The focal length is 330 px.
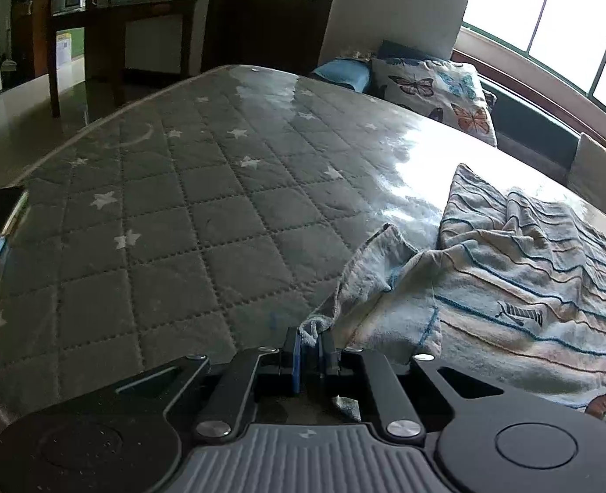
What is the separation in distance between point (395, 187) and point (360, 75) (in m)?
1.219

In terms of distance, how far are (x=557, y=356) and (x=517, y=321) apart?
5.3 cm

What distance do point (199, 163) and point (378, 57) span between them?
5.465ft

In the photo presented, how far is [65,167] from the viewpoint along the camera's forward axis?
0.928 ft

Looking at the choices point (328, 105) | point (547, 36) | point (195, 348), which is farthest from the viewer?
point (547, 36)

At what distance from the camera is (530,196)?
0.438 metres

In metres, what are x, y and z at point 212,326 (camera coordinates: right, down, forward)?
(-0.056, 0.049, 0.193)

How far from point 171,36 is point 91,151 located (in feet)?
7.637

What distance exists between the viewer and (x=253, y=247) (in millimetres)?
248

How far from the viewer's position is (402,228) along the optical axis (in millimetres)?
303

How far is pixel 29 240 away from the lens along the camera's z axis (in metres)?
0.206

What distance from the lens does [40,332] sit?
158 mm

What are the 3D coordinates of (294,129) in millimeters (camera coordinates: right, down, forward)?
(-12, -156, 418)

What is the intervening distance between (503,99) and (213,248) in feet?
6.545

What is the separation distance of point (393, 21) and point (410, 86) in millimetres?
605

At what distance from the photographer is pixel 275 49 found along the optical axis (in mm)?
2004

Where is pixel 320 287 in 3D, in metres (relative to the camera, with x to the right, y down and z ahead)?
(0.012, 0.029, 0.232)

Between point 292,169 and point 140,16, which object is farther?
point 140,16

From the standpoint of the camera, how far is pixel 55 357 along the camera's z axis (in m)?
0.150

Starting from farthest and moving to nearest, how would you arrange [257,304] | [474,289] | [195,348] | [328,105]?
[328,105] > [474,289] > [257,304] > [195,348]

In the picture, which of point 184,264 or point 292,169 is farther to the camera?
point 292,169

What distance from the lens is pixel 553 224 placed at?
37.5cm
